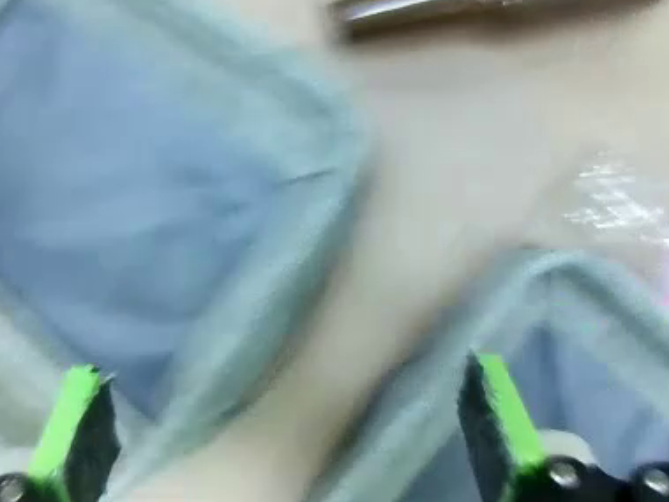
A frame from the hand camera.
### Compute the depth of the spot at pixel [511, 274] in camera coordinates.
255 mm

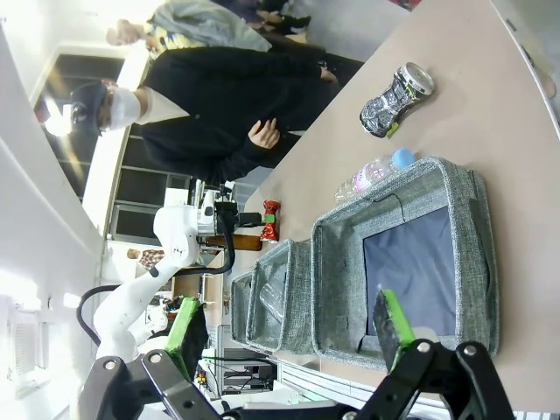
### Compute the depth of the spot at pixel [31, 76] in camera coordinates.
2987 mm

